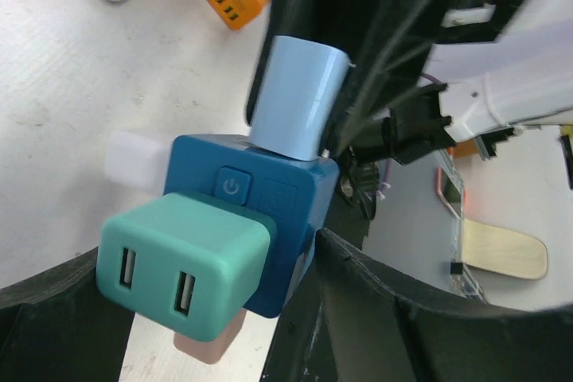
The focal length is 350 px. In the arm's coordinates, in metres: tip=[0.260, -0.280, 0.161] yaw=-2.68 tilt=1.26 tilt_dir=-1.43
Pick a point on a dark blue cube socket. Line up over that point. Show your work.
Dark blue cube socket: pixel (221, 167)
Where the gripper would land: (229, 234)
Offset right in the picture ≈ -0.022 m
Offset up in the picture ≈ 0.021 m
Picture right, in the arm's axes = (cos(yaw), sin(yaw)) = (cos(-2.68), sin(-2.68)) = (-0.895, -0.445)
Picture up, in the arm's axes = (-sin(yaw), cos(yaw)) = (0.445, -0.895)
Move = offset right * picture right + offset up * picture up = -0.022 * (-0.895, -0.445) + 0.021 * (0.445, -0.895) = (0.029, -0.009) m
Goal = tip + move = (0.260, -0.280) + (0.029, -0.009) = (0.289, -0.289) m
Length of the move = sqrt(0.029^2 + (-0.009)^2) = 0.030 m
Already lined up (within 0.02 m)? 0.030 >= 0.02, so no
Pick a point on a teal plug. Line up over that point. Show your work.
Teal plug: pixel (183, 250)
Where the gripper would land: (229, 234)
Offset right in the picture ≈ -0.050 m
Offset up in the picture ≈ -0.012 m
Picture right, in the arm's axes = (cos(yaw), sin(yaw)) = (cos(-2.68), sin(-2.68)) = (-0.895, -0.445)
Picture up, in the arm's axes = (-sin(yaw), cos(yaw)) = (0.445, -0.895)
Move = offset right * picture right + offset up * picture up = -0.050 * (-0.895, -0.445) + (-0.012) * (0.445, -0.895) = (0.039, 0.033) m
Goal = tip + move = (0.260, -0.280) + (0.039, 0.033) = (0.299, -0.247) m
Length of the move = sqrt(0.039^2 + 0.033^2) = 0.051 m
Already lined up (within 0.02 m)? 0.051 >= 0.02, so no
